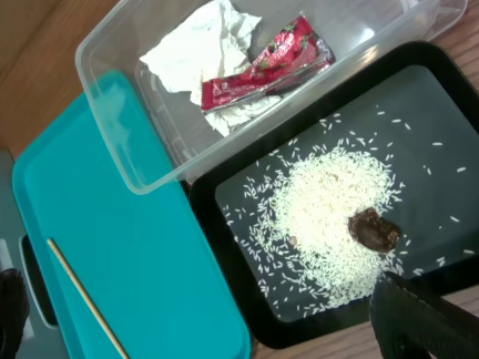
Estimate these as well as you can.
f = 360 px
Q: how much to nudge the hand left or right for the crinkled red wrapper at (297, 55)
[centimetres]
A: 9.6 centimetres to the right.
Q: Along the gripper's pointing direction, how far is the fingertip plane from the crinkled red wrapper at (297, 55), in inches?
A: Approximately 11.4 inches.
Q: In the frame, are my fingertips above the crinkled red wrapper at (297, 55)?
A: No.
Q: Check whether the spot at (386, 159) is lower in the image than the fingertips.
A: No.
